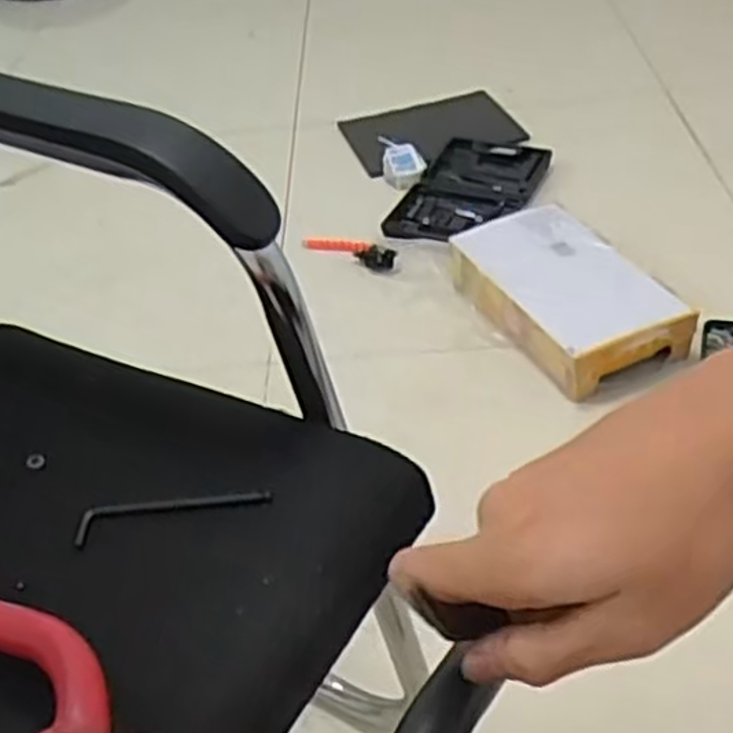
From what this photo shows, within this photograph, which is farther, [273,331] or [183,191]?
[273,331]

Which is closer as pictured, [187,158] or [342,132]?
[187,158]

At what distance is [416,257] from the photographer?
1518 mm

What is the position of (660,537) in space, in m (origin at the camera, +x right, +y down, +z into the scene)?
(0.090, 0.052, 0.287)

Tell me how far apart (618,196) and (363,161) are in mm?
641

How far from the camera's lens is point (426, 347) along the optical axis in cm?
137.5

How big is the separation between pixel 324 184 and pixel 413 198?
0.177 meters

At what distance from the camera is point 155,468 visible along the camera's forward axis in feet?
1.967

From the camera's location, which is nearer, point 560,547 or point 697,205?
point 560,547

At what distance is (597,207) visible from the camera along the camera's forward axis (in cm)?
209.2

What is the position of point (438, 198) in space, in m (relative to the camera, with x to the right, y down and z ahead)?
(0.130, -0.304, 1.660)

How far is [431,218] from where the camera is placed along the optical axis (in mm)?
1614

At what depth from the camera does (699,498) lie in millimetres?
286

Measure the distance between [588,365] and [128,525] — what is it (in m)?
0.810

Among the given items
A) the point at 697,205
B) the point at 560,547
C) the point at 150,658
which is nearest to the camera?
the point at 560,547

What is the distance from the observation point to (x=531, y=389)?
1.385 meters

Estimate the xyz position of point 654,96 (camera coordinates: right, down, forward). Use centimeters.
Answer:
(63.0, -59.2, 202.1)

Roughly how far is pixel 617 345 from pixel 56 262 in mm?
983

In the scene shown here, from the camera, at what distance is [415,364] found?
1.376 metres

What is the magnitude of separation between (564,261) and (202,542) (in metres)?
0.946

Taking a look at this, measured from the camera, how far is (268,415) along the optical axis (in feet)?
2.093

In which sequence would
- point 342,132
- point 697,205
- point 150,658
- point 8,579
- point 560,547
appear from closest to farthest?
point 560,547 → point 150,658 → point 8,579 → point 342,132 → point 697,205

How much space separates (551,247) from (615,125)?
771mm
